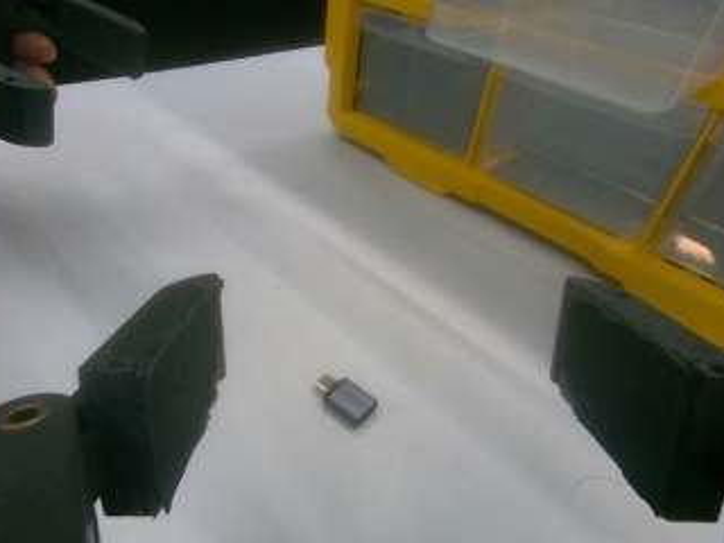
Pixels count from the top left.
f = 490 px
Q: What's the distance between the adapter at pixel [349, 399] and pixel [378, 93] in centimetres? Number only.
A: 26.5
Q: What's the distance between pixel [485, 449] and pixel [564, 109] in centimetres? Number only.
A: 19.9
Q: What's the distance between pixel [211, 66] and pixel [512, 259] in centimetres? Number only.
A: 39.8
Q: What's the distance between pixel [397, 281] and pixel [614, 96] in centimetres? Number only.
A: 13.8
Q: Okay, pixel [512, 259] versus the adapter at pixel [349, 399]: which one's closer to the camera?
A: adapter at pixel [349, 399]
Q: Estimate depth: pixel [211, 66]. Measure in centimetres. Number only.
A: 52.4
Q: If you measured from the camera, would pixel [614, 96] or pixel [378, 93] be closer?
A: pixel [614, 96]
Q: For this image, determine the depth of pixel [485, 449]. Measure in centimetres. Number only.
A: 20.3
